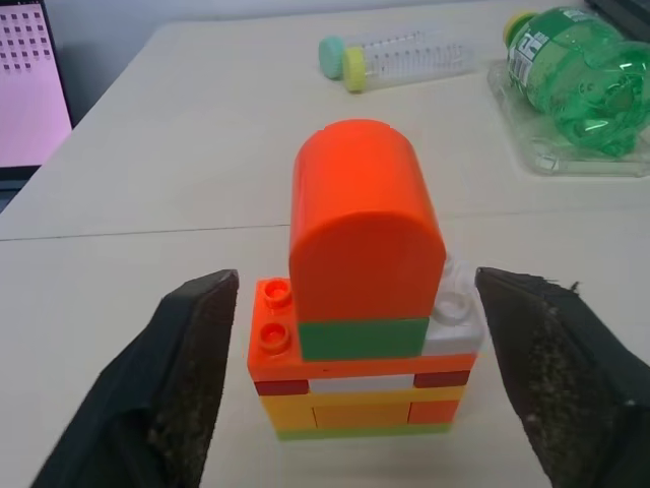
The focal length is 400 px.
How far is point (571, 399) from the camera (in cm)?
6.4
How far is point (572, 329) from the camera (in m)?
0.065
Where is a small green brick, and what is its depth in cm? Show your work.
Pixel: (341, 340)
Endpoints: (301, 342), (425, 337)
Apparent span = √((425 − 301)² + (342 − 337)²) = 124 px
Physical span ≈ 3.2 cm
Depth = focal length × physical span / apparent span = 400 × 3.2 / 124 = 10.3 cm
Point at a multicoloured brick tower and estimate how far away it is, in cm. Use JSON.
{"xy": [355, 355], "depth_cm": 11.0}
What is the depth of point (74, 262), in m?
0.235
